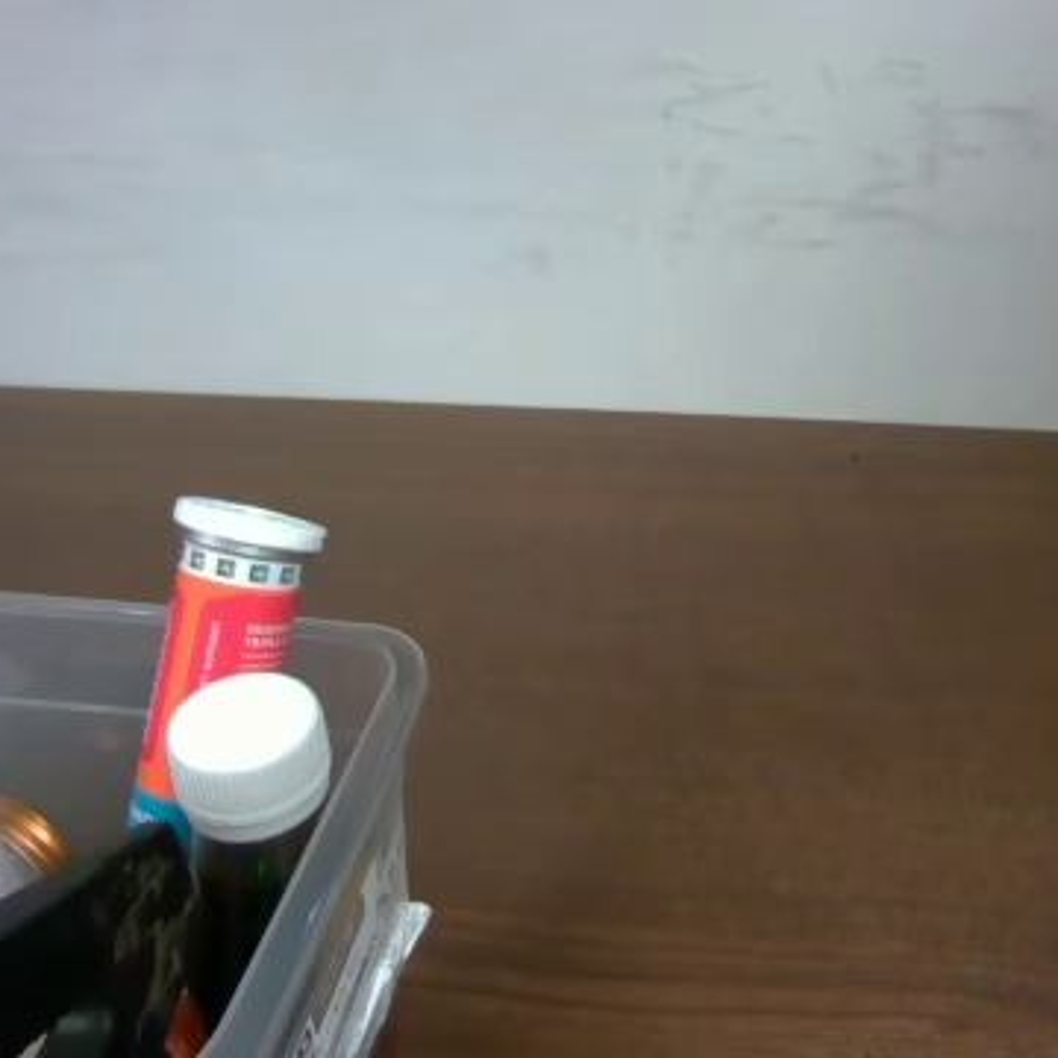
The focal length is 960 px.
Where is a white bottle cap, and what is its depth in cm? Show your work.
Pixel: (251, 745)
Endpoints: (248, 674), (248, 841)
Size in pixels = 841 − 674 = 167 px
Actual size ≈ 3.3 cm
Distance from the camera = focal length × actual size / size in pixels = 960 × 3.3 / 167 = 19.0 cm
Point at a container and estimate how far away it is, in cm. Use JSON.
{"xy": [22, 671], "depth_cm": 25.5}
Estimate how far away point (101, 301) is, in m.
0.602
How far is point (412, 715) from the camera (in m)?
0.225
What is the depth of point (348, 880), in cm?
18.6
